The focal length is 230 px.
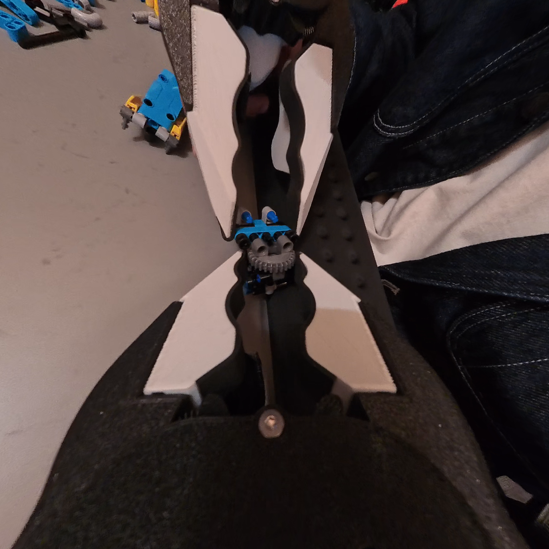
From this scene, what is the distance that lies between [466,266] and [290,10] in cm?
17.6

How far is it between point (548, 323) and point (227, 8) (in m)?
0.239

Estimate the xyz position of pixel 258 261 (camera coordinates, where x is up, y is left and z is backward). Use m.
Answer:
(0.007, 0.009, -0.130)

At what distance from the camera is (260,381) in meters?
0.148

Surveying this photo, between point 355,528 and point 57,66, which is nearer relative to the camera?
point 355,528

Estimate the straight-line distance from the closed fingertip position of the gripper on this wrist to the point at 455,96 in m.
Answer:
0.210

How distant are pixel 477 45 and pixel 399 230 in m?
0.150

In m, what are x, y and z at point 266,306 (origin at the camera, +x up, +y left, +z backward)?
(-0.023, 0.006, -0.169)

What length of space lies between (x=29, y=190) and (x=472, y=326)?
0.302 metres

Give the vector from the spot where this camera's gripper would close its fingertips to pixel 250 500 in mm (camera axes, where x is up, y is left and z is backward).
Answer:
(-55, 4, 112)

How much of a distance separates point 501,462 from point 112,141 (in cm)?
40.1

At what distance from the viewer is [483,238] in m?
0.194

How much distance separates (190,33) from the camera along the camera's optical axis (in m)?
0.101

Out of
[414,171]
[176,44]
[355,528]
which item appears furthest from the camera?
[414,171]

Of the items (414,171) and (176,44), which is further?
(414,171)

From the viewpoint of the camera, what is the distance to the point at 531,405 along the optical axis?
5.38 inches

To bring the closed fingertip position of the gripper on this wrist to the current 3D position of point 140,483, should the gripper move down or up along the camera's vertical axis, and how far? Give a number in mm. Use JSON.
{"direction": "down", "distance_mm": 53}

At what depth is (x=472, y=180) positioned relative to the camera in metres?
0.214

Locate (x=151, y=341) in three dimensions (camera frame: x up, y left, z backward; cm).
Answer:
(-2.2, 4.0, -7.5)

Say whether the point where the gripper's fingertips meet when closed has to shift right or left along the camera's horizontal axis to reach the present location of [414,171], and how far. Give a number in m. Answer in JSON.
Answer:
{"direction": "right", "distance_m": 0.159}

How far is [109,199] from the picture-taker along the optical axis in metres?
0.156

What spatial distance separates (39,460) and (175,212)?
14.9cm

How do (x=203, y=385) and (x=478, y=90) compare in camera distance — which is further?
(x=478, y=90)

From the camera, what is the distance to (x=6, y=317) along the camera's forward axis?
0.113 meters

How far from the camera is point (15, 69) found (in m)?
0.165

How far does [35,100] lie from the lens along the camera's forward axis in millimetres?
162

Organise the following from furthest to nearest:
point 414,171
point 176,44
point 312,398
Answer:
point 414,171 > point 312,398 > point 176,44
